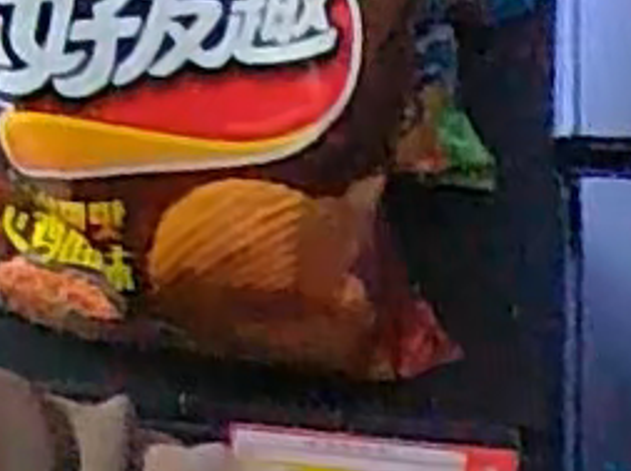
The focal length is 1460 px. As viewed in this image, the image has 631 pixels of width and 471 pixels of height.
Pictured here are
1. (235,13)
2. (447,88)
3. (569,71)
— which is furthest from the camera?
(569,71)

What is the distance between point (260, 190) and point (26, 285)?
0.309 ft

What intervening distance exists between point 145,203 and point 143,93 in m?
0.036

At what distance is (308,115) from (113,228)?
0.070 meters

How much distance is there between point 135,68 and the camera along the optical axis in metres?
0.393

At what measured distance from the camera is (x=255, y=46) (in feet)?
1.257

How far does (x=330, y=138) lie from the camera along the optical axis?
0.393m

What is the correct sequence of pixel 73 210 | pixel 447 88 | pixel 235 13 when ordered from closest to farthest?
pixel 235 13, pixel 73 210, pixel 447 88

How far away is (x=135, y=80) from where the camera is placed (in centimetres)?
39.4

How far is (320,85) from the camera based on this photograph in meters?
0.388

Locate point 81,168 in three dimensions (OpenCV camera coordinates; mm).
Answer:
(-67, -19, 414)

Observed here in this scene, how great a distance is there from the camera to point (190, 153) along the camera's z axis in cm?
40.4

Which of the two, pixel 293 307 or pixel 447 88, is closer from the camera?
pixel 293 307

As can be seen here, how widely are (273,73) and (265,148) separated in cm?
2.2

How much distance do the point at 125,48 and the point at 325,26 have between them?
2.16 inches

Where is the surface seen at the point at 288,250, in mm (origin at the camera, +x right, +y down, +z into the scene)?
(-8, 4, 420)

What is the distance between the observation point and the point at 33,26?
0.391 m

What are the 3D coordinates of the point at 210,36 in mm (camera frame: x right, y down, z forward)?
(-28, -53, 383)

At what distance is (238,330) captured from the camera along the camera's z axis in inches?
17.67

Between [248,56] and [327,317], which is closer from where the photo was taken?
[248,56]

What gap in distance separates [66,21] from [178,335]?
0.114 m

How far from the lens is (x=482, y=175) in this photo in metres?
0.545

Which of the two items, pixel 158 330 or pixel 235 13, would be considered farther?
pixel 158 330
